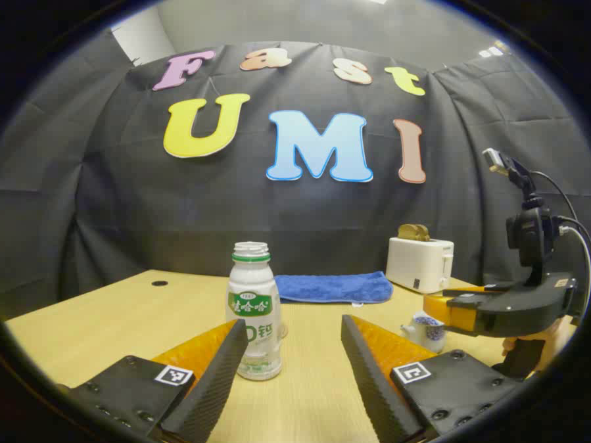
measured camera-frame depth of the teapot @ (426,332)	211 mm
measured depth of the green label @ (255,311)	203 mm
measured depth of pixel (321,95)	733 mm
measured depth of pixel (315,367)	238 mm
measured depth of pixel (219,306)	444 mm
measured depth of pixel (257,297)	206 mm
